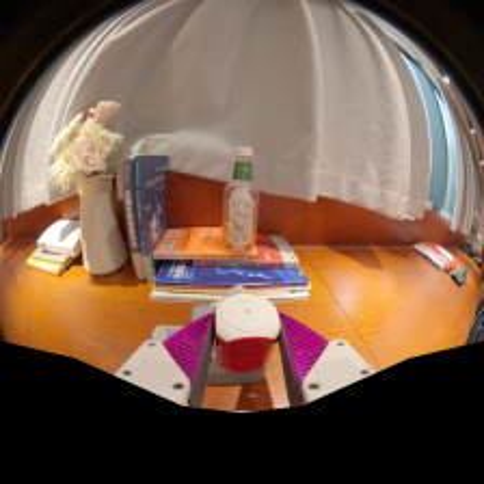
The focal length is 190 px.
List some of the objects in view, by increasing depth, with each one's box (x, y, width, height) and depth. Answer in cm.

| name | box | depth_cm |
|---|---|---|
| blue book | [123, 160, 22, 121] | 25.0 |
| dark blue upright book | [134, 156, 35, 125] | 30.2 |
| clear plastic bottle | [223, 147, 36, 106] | 32.2 |
| white vase | [78, 175, 49, 99] | 32.8 |
| blue book | [153, 261, 156, 26] | 33.7 |
| orange book | [153, 227, 39, 32] | 38.4 |
| orange book | [184, 227, 73, 32] | 39.8 |

